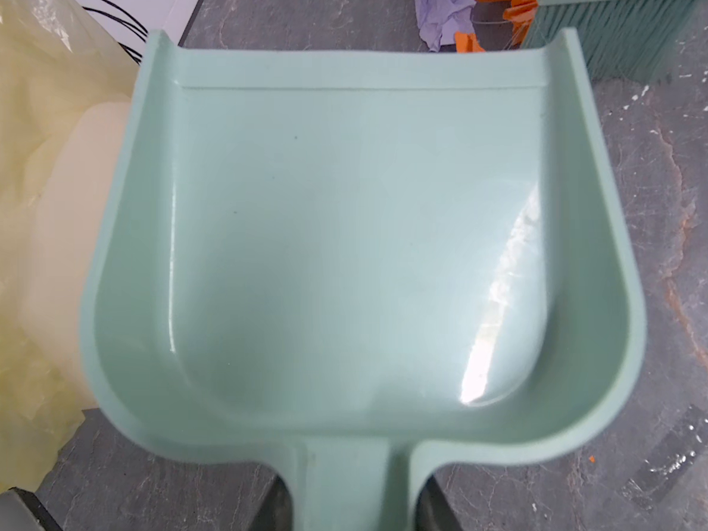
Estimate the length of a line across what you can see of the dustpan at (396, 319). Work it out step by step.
True size ≈ 13.6 cm
Opposite edges: (81, 323), (644, 317)
Apparent size = √((644 - 81)² + (323 - 317)²) = 563 px
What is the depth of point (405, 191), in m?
0.13
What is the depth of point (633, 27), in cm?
26.7
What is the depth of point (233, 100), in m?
0.14
